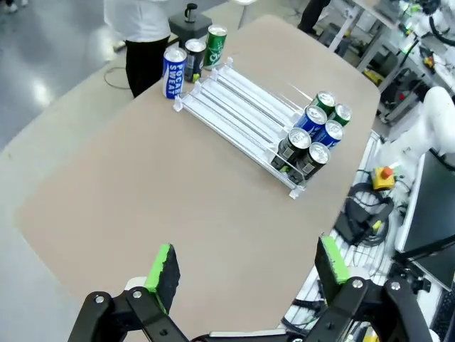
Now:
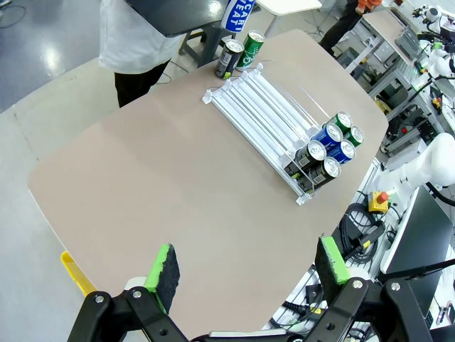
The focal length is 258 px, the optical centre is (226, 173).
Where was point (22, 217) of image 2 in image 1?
[33, 253]
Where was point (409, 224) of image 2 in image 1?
[420, 195]
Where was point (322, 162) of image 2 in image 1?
[307, 149]
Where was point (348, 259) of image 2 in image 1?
[359, 244]
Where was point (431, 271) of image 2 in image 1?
[449, 243]
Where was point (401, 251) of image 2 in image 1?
[416, 224]
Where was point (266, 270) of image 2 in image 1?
[267, 274]
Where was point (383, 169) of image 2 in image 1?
[383, 142]
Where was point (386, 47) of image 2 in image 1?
[368, 16]
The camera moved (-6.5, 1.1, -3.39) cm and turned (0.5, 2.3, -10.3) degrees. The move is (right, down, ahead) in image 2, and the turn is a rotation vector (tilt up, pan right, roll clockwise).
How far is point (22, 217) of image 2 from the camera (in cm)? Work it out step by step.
Match in image 1: (33, 253)
Lens distortion: too large to triangulate
Depth ≈ 108.5 cm
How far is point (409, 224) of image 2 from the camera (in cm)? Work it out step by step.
Match in image 1: (420, 195)
Lens distortion: too large to triangulate
Depth ≈ 90.4 cm
